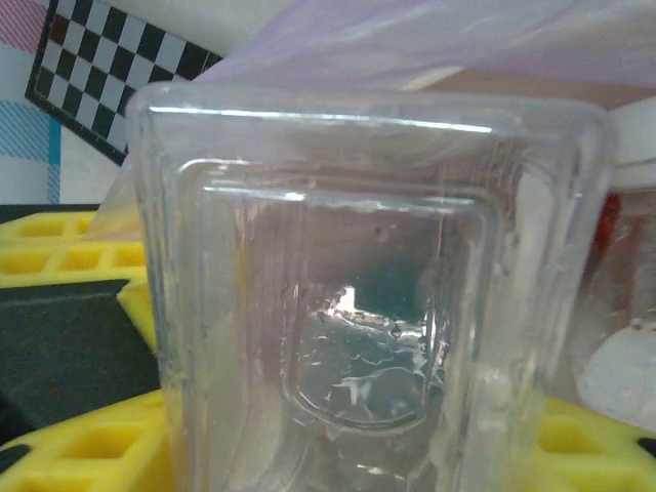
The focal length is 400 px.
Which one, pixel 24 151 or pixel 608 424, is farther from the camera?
pixel 24 151

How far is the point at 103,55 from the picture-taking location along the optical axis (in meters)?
0.54

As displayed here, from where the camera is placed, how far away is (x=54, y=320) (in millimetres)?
82

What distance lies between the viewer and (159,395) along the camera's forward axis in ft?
0.27

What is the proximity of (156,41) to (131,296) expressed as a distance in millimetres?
512

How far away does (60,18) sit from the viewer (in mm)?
581

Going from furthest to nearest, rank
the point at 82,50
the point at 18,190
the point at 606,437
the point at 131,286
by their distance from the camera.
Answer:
the point at 18,190
the point at 82,50
the point at 131,286
the point at 606,437

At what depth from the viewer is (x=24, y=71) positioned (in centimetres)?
65.8

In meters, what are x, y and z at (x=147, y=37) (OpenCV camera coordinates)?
(-0.221, -0.264, 0.501)

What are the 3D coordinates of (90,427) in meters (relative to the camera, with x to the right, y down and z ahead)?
(-0.040, 0.031, 0.069)

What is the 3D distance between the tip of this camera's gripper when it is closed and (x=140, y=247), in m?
0.06

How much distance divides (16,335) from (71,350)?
10 mm

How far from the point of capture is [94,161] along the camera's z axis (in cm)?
61.6

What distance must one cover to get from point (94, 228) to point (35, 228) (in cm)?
1.5

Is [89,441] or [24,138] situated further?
[24,138]

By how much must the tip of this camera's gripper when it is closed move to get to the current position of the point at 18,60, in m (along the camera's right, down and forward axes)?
(-0.497, -0.339, 0.557)

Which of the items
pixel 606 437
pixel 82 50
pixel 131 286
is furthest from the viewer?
pixel 82 50

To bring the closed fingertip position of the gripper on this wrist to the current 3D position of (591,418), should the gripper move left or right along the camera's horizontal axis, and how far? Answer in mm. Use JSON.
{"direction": "right", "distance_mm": 45}

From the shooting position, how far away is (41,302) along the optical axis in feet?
0.26

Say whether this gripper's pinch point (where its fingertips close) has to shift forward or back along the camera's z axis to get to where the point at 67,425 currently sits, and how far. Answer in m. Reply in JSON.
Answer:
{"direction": "back", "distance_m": 0.024}

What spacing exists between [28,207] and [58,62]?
617 mm

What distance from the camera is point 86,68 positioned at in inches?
21.92

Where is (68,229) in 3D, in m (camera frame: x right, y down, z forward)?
(-0.068, -0.005, 0.107)

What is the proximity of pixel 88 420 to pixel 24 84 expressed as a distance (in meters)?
0.80

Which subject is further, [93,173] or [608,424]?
[93,173]

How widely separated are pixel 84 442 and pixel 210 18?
1.820 ft

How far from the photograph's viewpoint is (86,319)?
85 millimetres
